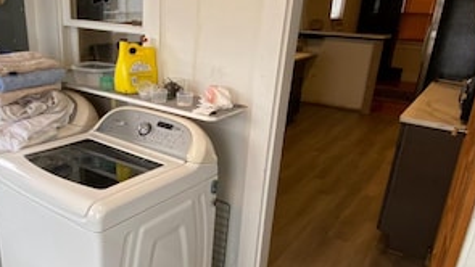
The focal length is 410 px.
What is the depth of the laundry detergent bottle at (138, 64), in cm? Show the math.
Edge pixels: (134, 41), (134, 94)
Physical size ~ 25.8 cm
Apparent size = 94 - 41 = 53 px
Distance from the camera = focal length * physical size / apparent size = 410 * 25.8 / 53 = 199.6 cm
